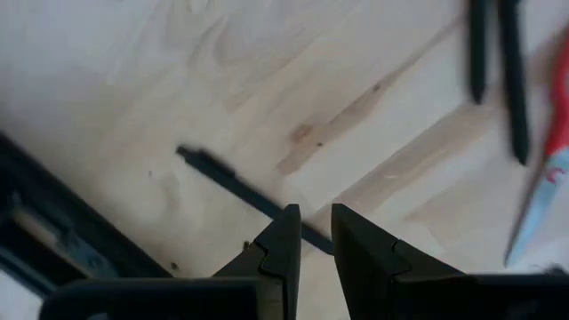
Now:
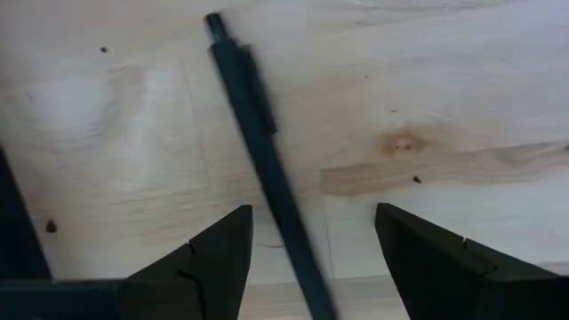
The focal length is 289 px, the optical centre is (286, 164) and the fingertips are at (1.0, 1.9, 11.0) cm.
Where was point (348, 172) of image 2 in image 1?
[288, 159]
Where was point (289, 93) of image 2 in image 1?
[236, 147]
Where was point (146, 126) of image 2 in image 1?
[187, 195]
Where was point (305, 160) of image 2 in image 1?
[263, 168]
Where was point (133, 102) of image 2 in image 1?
[175, 187]
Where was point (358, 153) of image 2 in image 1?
[286, 148]
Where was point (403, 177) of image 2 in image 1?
[313, 146]
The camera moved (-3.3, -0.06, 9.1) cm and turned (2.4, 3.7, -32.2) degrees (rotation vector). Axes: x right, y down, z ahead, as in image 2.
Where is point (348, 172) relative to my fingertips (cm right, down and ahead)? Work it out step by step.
In image 1: (288, 159)
Lens distortion: small
Corrected for the turn = (288, 159) rotated by (-2.4, -3.7, 32.2) degrees = (269, 167)
Parallax in x = 269 - 348 = -79 px
Pixels from centre = 269 - 286 = -17 px
Depth = (focal length * move right - pixels from centre * move ahead) / parallax = (289 * (-3.3) - (-17) * 9.1) / (-79) = (-953.7 - (-154.7)) / (-79) = -799 / (-79) = 10.1 cm
Right of the camera = (x - centre x) * depth / focal length = (348 - 286) * 10.1 / 289 = 2.2 cm
Down from the camera = (y - centre y) * depth / focal length = (172 - 164) * 10.1 / 289 = 0.3 cm
Offset = (right, down, depth) - fingertips = (2.2, 0.3, 10.1) - (1.0, 1.9, 11.0) = (1.2, -1.6, -0.9) cm
Would closing now pinch that exact spot? maybe
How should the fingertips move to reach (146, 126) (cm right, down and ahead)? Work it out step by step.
In image 1: (187, 195)
Lens distortion: small
Corrected for the turn = (187, 195) rotated by (-2.4, -3.7, 32.2) degrees = (162, 143)
Parallax in y = 143 - 126 = 17 px
Pixels from centre = 143 - 164 = -21 px
Depth = (focal length * move down - pixels from centre * move ahead) / parallax = (289 * (-0.06) - (-21) * 9.1) / 17 = (-17.34 - (-191.1)) / 17 = 173.76 / 17 = 10.2 cm
Right of the camera = (x - centre x) * depth / focal length = (146 - 286) * 10.2 / 289 = -4.9 cm
Down from the camera = (y - centre y) * depth / focal length = (126 - 164) * 10.2 / 289 = -1.3 cm
Offset = (right, down, depth) - fingertips = (-4.9, -1.3, 10.2) - (1.0, 1.9, 11.0) = (-5.9, -3.2, -0.8) cm
Would closing now pinch that exact spot? no
